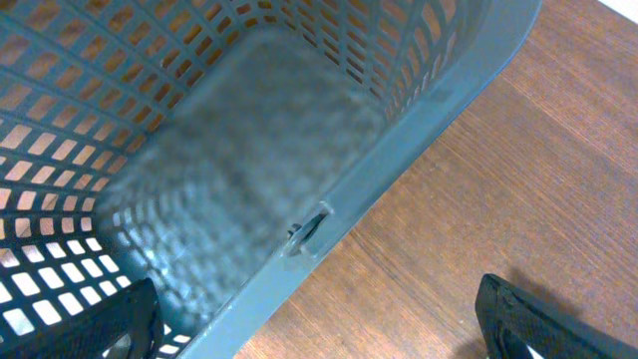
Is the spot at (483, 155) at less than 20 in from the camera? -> Yes
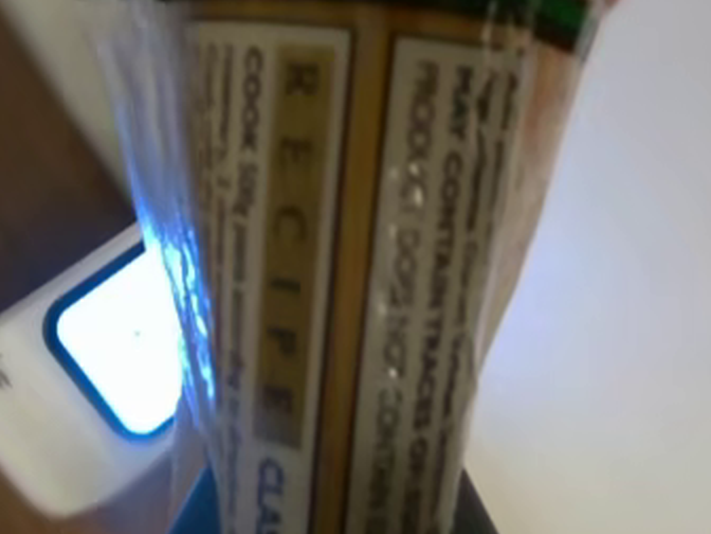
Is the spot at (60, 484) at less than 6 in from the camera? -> No
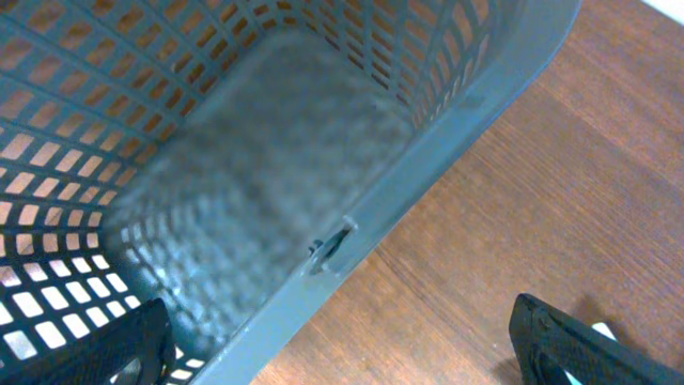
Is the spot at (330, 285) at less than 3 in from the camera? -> No
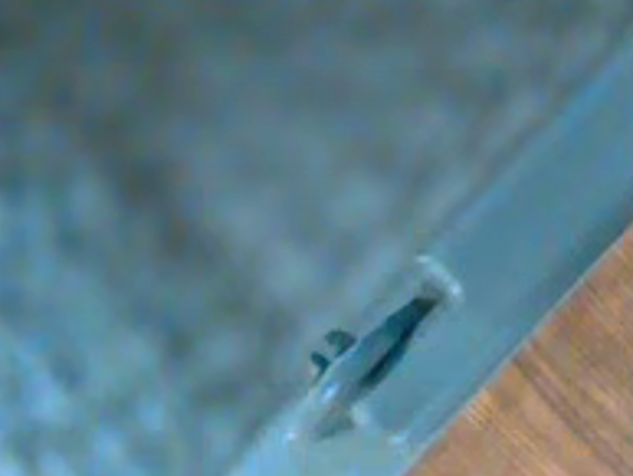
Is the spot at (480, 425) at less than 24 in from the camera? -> Yes
